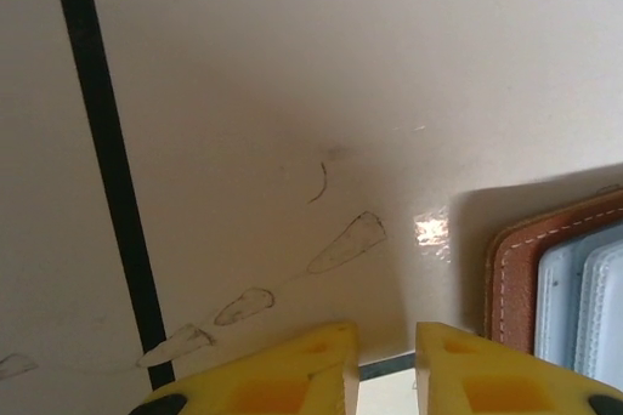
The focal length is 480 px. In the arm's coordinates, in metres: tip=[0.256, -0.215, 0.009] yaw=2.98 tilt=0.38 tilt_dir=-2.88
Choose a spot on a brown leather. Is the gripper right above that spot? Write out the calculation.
Brown leather: at (519, 248)
Going straight down, the gripper lands at: (384, 339)
Gap right in the image: about 0.023 m
Gap up in the image: about 0.020 m
Image right, in the arm's axes = (cos(yaw), sin(yaw)) = (cos(2.98), sin(2.98)) = (-0.987, 0.161)
Image up, in the arm's axes = (-sin(yaw), cos(yaw)) = (-0.161, -0.987)
Move = gap right * image right + gap up * image up = 0.023 * (-0.987, 0.161) + 0.020 * (-0.161, -0.987) = (-0.026, -0.016) m
Goal = tip + move = (0.256, -0.215) + (-0.026, -0.016) = (0.230, -0.231) m
Distance to move = sqrt((-0.026)^2 + (-0.016)^2) = 0.031 m
Lined up (within 0.02 m)? 0.031 >= 0.02, so no
